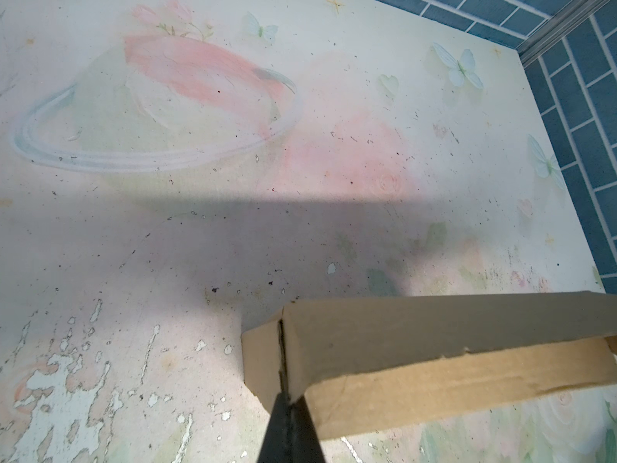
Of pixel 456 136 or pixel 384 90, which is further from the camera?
pixel 456 136

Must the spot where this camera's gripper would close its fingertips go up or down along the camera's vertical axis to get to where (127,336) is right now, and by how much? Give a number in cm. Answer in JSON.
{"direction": "down", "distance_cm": 1.9}

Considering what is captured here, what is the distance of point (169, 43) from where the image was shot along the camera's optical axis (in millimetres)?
282

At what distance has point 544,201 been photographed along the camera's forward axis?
501 millimetres

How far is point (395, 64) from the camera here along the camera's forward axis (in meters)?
0.436

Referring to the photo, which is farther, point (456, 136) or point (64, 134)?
point (456, 136)

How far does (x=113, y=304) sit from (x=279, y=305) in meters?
0.139

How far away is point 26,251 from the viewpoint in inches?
7.05

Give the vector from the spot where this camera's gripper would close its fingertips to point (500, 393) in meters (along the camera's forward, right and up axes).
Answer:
(0.023, 0.090, -0.006)

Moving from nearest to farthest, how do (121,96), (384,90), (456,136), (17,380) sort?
(17,380) < (121,96) < (384,90) < (456,136)

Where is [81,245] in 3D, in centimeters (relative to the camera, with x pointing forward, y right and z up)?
(19.5, -18.3, -1.1)

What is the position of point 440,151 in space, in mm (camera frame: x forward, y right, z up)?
(418, 195, 110)

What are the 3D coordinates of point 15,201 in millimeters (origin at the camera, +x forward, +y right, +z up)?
(186, -228, 22)

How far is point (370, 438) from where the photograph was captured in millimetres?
243

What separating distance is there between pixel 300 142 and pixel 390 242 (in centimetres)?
15.6

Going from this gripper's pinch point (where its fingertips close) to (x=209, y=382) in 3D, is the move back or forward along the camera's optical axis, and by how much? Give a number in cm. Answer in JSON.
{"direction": "forward", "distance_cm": 11.3}

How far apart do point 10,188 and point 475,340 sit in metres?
0.318

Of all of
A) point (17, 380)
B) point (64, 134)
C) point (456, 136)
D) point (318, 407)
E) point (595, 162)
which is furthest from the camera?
point (595, 162)

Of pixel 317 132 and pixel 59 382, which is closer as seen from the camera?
pixel 59 382

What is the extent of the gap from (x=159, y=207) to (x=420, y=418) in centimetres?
23.8

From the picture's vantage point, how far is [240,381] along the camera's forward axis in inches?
8.33

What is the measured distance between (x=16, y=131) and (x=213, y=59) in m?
0.194

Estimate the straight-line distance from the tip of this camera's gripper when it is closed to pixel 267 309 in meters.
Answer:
0.154

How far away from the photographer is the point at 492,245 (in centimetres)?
40.5

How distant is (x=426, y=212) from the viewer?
0.368 metres

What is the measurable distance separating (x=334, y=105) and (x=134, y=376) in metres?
0.351

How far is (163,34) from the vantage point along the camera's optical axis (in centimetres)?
28.3
